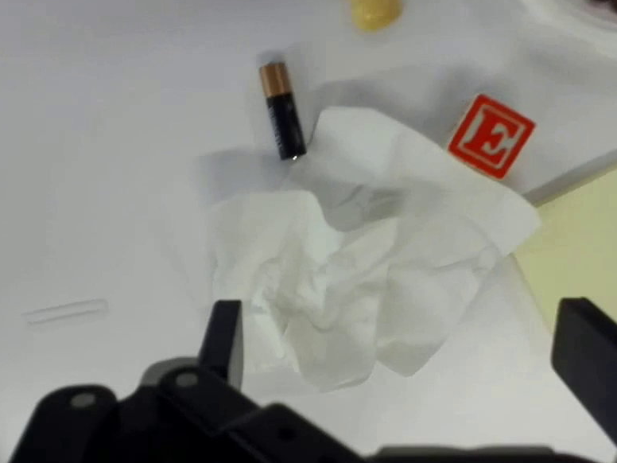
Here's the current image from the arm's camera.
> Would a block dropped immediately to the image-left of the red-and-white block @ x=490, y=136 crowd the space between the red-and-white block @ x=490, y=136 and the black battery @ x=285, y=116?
yes
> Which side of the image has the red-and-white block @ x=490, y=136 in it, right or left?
right
